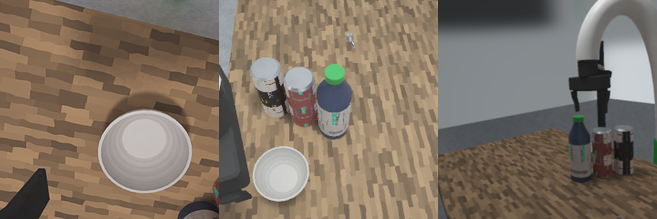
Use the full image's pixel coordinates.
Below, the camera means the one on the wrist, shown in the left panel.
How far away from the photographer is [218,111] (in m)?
0.26

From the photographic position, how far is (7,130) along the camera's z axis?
29.8 centimetres

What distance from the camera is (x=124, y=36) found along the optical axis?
24.4 centimetres

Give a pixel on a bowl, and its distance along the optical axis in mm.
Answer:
(145,151), 284 mm

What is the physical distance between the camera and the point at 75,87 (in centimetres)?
27.0

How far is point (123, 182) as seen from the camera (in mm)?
268

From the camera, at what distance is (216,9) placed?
0.92 metres
